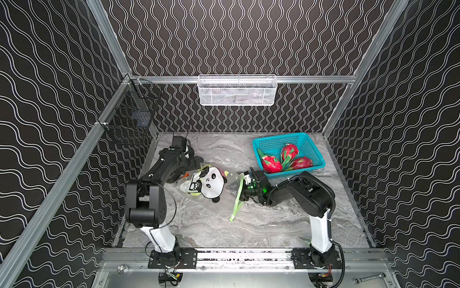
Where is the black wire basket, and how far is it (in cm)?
(132, 114), 92.7 cm
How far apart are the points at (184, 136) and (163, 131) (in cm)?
18.2
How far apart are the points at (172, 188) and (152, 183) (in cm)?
49.9
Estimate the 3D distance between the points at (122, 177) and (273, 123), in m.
0.951
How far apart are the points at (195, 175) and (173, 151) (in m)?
0.239
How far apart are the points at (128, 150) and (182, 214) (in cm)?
45.4
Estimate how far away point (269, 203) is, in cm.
76.5
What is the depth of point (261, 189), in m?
0.792
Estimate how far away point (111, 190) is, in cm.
82.1
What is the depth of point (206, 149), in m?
1.152
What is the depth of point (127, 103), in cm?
95.8
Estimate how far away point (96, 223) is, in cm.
73.4
